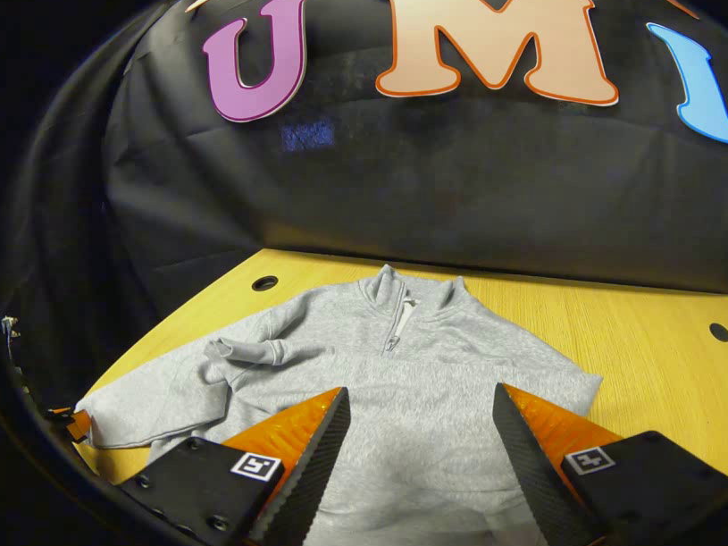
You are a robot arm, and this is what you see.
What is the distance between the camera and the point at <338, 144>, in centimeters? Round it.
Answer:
44 centimeters
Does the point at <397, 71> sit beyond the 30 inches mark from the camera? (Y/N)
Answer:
N
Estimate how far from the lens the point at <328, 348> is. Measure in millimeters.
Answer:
360 millimeters
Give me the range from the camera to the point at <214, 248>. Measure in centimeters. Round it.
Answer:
67 centimeters
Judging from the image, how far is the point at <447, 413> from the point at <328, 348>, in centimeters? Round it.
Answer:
18 centimeters
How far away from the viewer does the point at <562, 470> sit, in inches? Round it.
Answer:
2 inches
